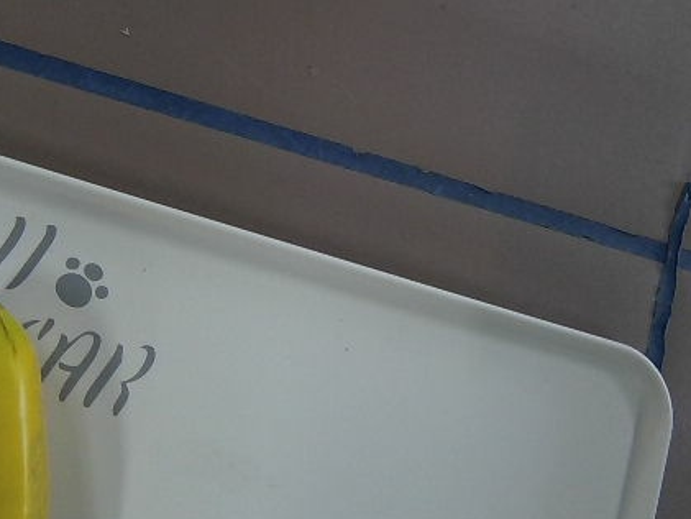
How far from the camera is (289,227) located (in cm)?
32.7

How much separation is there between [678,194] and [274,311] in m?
0.209

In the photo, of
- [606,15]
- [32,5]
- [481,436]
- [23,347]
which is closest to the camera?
[23,347]

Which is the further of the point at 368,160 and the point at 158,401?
the point at 368,160

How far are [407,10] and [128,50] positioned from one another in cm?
12.6

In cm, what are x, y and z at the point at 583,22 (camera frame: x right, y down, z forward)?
(11.6, -11.6, 36.8)

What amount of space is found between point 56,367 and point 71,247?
4.7cm

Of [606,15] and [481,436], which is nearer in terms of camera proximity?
[481,436]

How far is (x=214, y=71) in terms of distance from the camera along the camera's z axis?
1.051 feet

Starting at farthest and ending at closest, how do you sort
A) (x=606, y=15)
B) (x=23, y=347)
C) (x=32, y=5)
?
1. (x=606, y=15)
2. (x=32, y=5)
3. (x=23, y=347)

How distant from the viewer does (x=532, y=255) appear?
0.357 metres

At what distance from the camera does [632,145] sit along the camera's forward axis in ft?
1.224

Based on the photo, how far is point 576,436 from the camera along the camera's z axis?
14.00 inches

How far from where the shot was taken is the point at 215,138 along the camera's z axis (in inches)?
12.59

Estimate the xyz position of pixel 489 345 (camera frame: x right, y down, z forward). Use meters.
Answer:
(0.065, 0.038, 0.347)

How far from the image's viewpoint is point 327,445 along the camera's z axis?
32.6 centimetres

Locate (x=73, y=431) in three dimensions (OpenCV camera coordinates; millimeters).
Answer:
(-106, 66, 299)

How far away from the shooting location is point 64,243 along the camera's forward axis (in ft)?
0.984

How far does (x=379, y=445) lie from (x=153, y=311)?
11.2 centimetres

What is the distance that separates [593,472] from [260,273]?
0.585 feet

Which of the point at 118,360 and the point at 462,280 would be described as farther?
the point at 462,280

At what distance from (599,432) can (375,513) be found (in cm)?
11.1

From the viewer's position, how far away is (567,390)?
355mm
